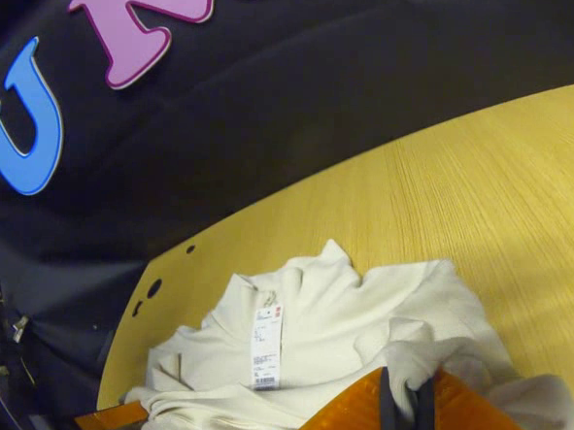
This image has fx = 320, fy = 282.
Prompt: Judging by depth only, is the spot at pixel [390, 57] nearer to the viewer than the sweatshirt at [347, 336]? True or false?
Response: False.

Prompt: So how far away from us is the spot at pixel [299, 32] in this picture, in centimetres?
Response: Roughly 34.4 cm.

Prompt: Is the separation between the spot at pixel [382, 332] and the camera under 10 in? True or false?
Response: True.

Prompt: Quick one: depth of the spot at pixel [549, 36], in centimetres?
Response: Roughly 26.1 cm.

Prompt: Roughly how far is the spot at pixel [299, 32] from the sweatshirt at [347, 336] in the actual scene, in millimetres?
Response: Roughly 397 mm.

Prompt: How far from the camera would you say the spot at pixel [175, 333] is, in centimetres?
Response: Roughly 39.1 cm.

